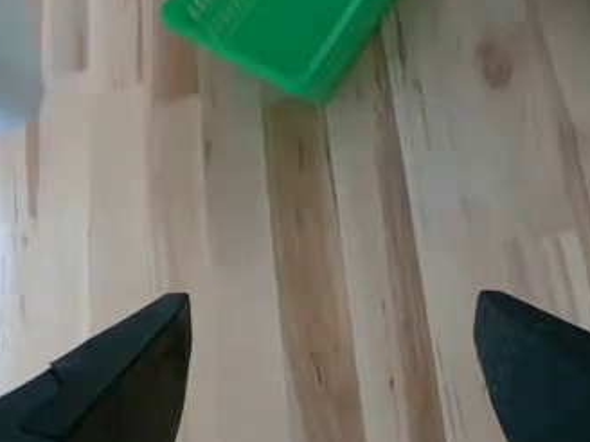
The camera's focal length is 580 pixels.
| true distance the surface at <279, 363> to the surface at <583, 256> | 184 mm |
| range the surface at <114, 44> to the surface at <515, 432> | 428 mm |
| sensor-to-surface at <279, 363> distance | 353 mm |
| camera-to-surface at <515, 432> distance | 93 mm |
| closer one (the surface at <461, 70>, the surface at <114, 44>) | the surface at <461, 70> |
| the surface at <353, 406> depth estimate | 336 mm |
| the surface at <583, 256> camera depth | 320 mm |
